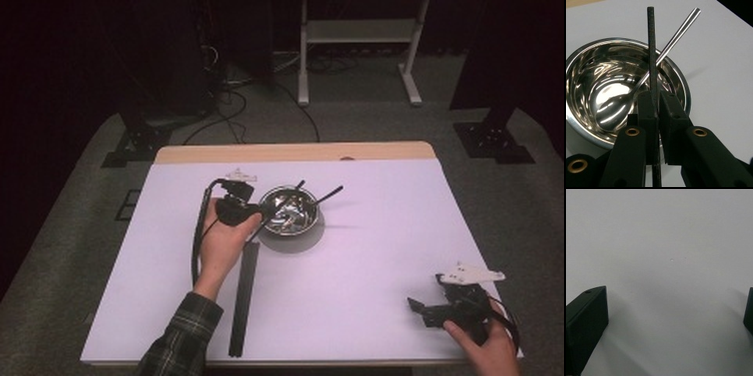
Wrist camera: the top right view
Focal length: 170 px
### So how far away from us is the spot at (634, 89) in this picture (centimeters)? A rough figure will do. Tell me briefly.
The range from the camera to the spot at (634, 89) is 20cm.

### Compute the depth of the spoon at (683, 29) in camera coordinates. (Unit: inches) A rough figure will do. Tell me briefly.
The spoon at (683, 29) sits 8in from the camera.

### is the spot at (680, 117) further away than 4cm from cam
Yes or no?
yes

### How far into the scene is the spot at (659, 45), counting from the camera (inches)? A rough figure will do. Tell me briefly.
From the viewpoint of this photo, the spot at (659, 45) is 12in away.

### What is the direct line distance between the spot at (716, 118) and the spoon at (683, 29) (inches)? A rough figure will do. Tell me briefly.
A string stretched from the spot at (716, 118) to the spoon at (683, 29) would measure 5in.

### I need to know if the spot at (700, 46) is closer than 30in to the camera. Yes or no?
yes

